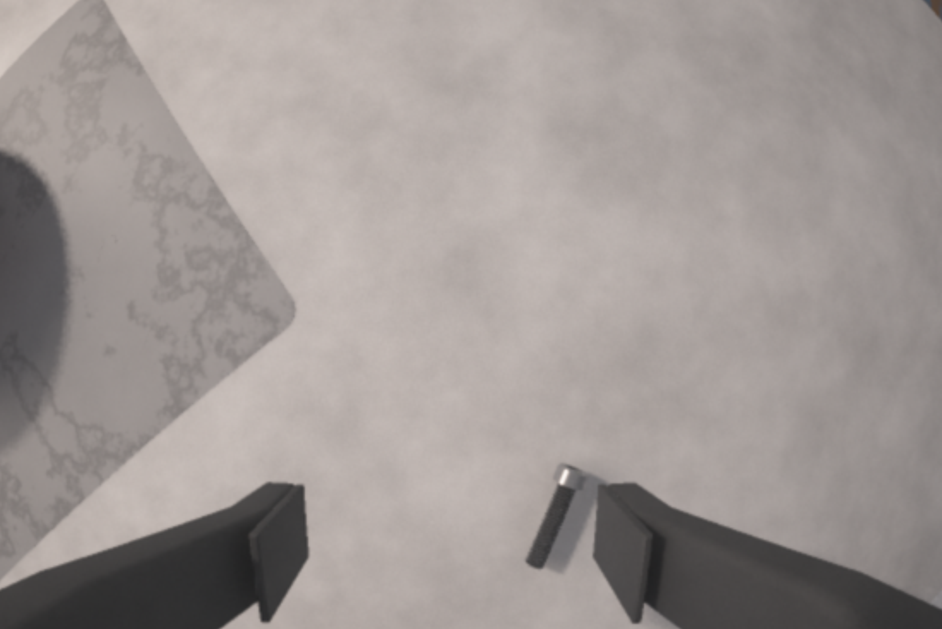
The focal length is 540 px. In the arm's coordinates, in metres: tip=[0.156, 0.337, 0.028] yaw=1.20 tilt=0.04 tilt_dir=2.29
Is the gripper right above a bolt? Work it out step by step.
Bolt: pixel (555, 513)
Going straight down, the gripper lands at: (446, 441)
Offset right in the image ≈ 0.049 m
Offset up in the image ≈ -0.032 m
Image right, in the arm's axes = (cos(yaw), sin(yaw)) = (cos(1.20), sin(1.20)) = (0.362, 0.932)
Image up, in the arm's axes = (-sin(yaw), cos(yaw)) = (-0.932, 0.362)
Move = offset right · image right + offset up · image up = 0.049 · (0.362, 0.932) + (-0.032) · (-0.932, 0.362) = (0.048, 0.034) m
New position = tip + move = (0.156, 0.337) + (0.048, 0.034) = (0.204, 0.371) m
Length of the move = √(0.048² + 0.034²) = 0.059 m
Lined up (within 0.02 m)? 0.059 ≥ 0.02, so no
